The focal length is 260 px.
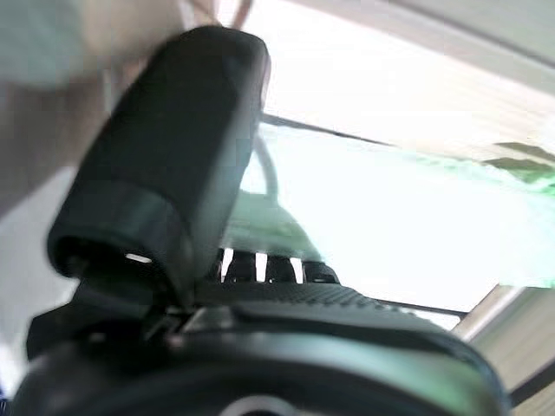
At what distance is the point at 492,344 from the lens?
25.7 cm

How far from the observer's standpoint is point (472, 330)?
0.884 ft

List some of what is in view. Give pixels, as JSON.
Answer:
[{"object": "pale green cabbage", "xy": [415, 217]}]

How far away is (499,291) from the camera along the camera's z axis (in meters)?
0.251
